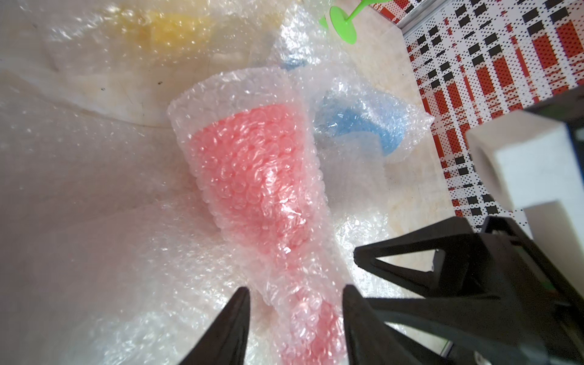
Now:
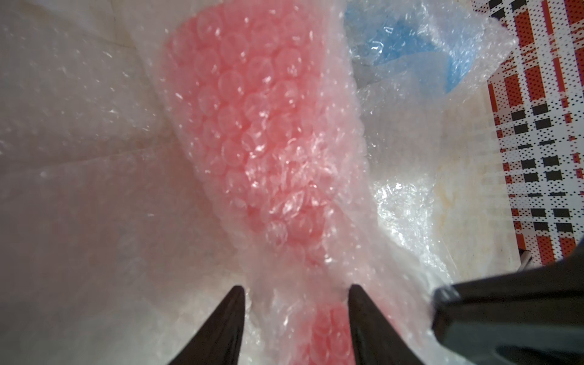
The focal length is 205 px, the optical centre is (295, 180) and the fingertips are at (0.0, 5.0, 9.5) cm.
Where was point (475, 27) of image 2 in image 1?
[402, 110]
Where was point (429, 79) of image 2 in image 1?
[371, 148]
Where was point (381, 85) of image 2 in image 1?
[338, 149]
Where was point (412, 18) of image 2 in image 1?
[355, 108]
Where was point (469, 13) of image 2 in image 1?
[397, 102]
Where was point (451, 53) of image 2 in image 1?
[387, 128]
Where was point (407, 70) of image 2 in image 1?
[355, 141]
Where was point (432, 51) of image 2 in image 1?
[372, 128]
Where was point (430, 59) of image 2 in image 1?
[370, 135]
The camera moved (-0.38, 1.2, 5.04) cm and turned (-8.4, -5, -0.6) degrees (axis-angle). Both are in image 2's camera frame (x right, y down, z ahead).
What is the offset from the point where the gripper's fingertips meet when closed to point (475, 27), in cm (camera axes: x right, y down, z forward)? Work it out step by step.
In image 1: (402, 110)
Lens distortion: small
Without the rotation = (402, 110) rotated by (8.4, 5, 0.6) degrees = (435, 71)
Parallax in y = 71 - 27 = 44 px
Pixels from centre = 71 - 180 = -109 px
Depth = (focal length × move down - pixels from centre × move ahead) / parallax = (205 × 1.2 - (-109) × 5.04) / 44 = (246 - (-549.36)) / 44 = 795.36 / 44 = 18.1 cm
Right of the camera ≈ 16.0 cm
Down from the camera ≈ -12.7 cm
Offset = (right, down, depth) - fingertips = (16.0, -12.7, 18.1) - (0.0, 5.0, 9.5) = (16.0, -17.7, 8.6) cm
Between the fingers? no
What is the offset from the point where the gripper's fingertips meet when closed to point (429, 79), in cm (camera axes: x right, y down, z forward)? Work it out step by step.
In image 1: (371, 148)
Lens distortion: small, but non-square pixels can throw off triangulation
Depth by eye ≈ 20.2 cm
Right of the camera ≈ 13.3 cm
Down from the camera ≈ -9.4 cm
Offset = (right, down, depth) - fingertips = (13.3, -9.4, 20.2) - (0.0, 5.0, 9.5) = (13.3, -14.4, 10.7) cm
Between the fingers? no
